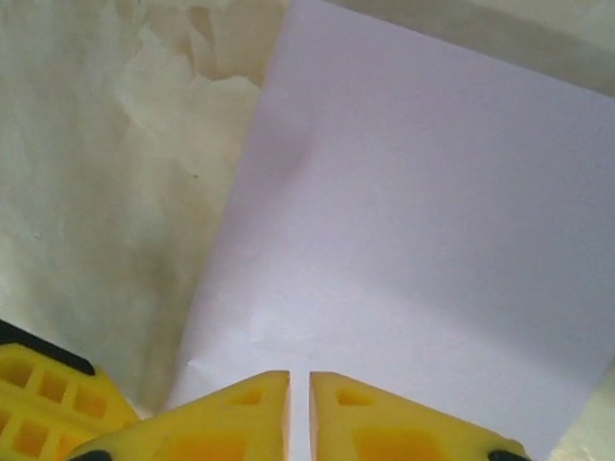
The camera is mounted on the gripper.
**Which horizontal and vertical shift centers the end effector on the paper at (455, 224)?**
Right 3.6 centimeters; up 1.5 centimeters.

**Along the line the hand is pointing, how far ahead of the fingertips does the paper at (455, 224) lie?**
3.7 centimeters.

